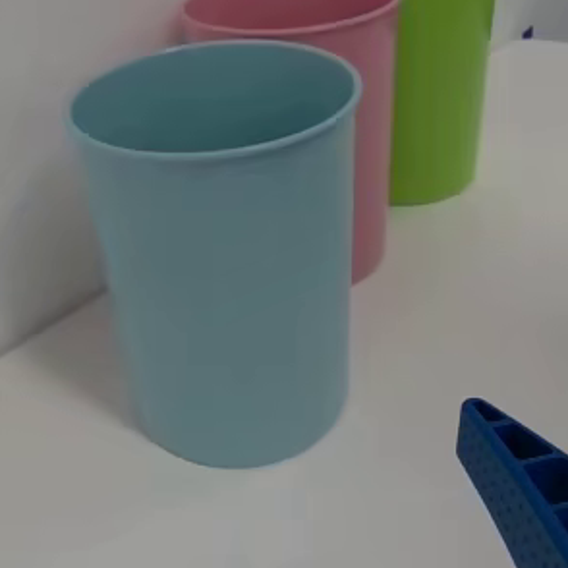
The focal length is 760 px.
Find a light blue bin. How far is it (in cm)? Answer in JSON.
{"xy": [225, 269], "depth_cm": 39.5}
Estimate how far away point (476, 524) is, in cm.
42.2
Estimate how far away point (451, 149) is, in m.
0.692
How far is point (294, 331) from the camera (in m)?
0.432
